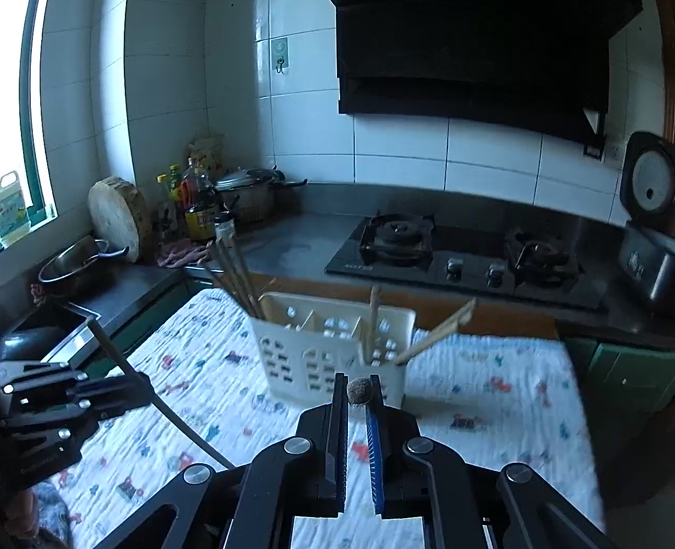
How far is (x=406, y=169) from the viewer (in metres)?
1.081

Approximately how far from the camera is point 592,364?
0.570m

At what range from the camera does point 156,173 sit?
1.021 meters

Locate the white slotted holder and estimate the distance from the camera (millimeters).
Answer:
(322, 350), 346 millimeters

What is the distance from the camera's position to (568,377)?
414 millimetres

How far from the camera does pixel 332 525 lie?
0.856 feet

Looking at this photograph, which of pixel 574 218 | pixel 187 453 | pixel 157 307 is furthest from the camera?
pixel 574 218

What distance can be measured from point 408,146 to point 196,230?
0.769 meters

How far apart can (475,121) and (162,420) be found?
1.090 metres

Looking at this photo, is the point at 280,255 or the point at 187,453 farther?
the point at 280,255

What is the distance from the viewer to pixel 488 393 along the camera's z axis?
0.412 m

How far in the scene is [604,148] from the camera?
763 millimetres

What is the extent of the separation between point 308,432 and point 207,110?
146.7 centimetres

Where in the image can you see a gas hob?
[462,256]

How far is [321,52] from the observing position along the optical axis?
961 mm

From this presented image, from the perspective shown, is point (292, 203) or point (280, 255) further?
point (292, 203)

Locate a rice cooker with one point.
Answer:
(659, 266)

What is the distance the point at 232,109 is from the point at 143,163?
43.8 centimetres

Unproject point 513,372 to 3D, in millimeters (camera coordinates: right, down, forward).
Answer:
(282, 152, 445)

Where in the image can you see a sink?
(49, 323)

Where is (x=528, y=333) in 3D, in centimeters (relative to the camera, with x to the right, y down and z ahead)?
(36.7, 10.8, 53.5)

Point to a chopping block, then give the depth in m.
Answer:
(118,216), 0.825 m
